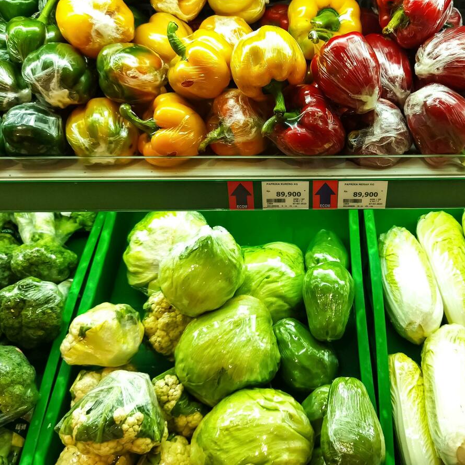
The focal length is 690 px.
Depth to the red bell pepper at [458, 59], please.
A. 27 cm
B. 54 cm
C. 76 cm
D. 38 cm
C
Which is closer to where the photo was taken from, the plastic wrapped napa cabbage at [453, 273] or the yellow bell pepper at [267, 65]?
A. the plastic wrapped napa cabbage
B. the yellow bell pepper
B
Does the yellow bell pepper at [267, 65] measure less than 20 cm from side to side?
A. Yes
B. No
A
